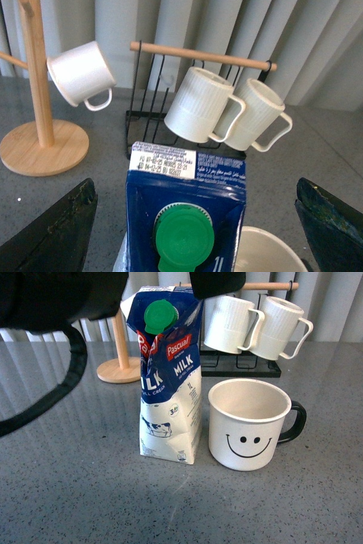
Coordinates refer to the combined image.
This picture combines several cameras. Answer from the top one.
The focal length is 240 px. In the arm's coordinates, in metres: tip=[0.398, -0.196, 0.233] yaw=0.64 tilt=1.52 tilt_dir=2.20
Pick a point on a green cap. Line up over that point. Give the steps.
Green cap: at (184, 236)
Where the gripper would land: (174, 222)
Offset right in the image ≈ 0.005 m
Offset up in the image ≈ -0.003 m
Image right, in the arm's axes = (cos(yaw), sin(yaw)) = (cos(0.64), sin(0.64)) = (0.802, 0.597)
Image up, in the arm's axes = (-sin(yaw), cos(yaw)) = (-0.597, 0.802)
Move = offset right × image right + offset up × image up = 0.005 × (0.802, 0.597) + (-0.003) × (-0.597, 0.802) = (0.006, 0.001) m
Target = tip + move = (0.398, -0.196) + (0.006, 0.001) = (0.404, -0.195) m
Length of the move = √(0.006² + 0.001²) = 0.006 m
Lined up to begin with (within 0.02 m)? 0.006 < 0.02, so yes
